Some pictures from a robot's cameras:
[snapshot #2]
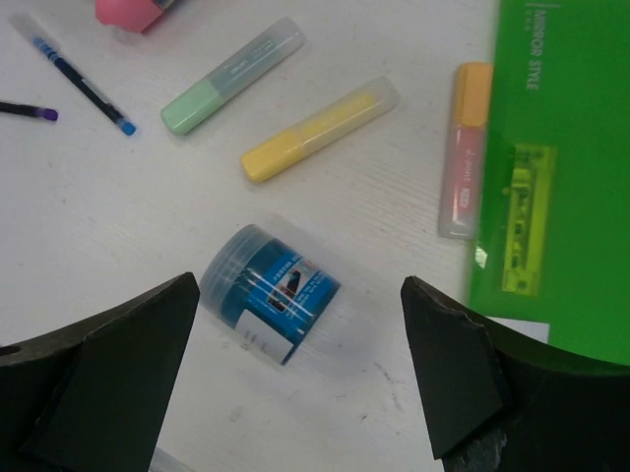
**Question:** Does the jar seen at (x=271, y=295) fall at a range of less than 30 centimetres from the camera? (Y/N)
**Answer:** Y

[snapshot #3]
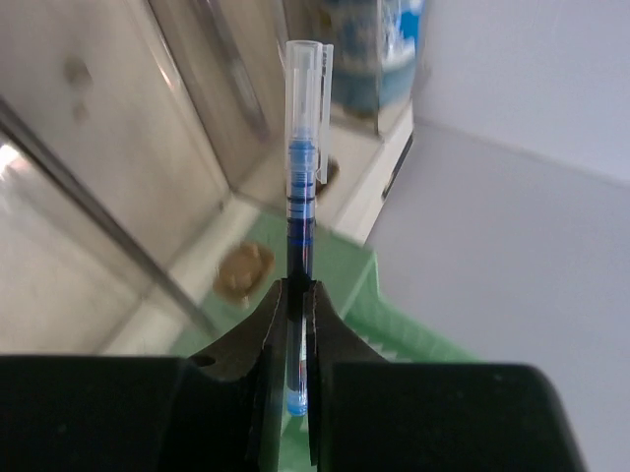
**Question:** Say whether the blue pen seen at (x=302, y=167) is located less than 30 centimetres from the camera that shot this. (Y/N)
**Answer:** Y

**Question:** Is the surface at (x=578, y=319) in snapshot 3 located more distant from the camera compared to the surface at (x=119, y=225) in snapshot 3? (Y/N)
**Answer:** Y

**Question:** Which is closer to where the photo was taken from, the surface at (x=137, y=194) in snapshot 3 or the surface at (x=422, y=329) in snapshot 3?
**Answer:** The surface at (x=137, y=194) in snapshot 3

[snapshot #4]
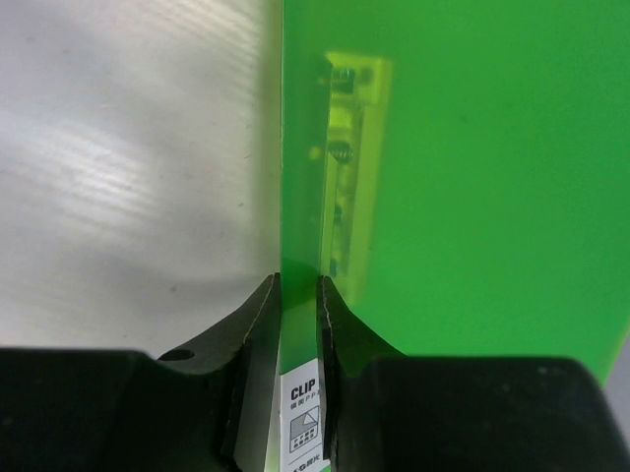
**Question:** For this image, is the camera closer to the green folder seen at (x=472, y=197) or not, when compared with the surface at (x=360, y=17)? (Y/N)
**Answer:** N

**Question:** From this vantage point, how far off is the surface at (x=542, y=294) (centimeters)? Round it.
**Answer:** ~20 centimetres

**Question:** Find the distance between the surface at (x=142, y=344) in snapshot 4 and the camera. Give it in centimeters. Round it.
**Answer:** ~16 centimetres

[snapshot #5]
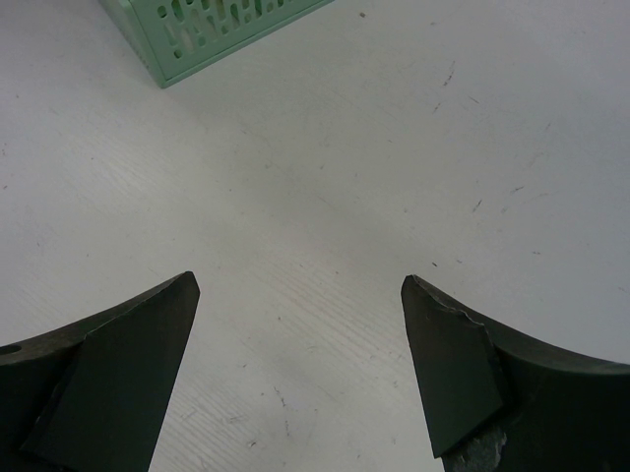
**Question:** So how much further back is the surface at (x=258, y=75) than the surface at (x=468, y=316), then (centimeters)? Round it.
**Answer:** ~26 centimetres

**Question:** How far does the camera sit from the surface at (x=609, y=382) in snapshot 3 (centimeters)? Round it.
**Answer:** ~48 centimetres

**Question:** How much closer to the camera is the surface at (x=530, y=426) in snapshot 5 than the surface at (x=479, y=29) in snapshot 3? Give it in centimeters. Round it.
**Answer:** 32 centimetres

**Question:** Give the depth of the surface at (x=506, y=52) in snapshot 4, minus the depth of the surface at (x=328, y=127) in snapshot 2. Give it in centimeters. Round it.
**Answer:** -12 centimetres

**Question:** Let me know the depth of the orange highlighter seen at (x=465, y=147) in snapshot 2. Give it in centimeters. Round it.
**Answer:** ~25 centimetres

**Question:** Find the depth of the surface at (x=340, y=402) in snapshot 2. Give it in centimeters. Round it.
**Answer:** ~28 centimetres

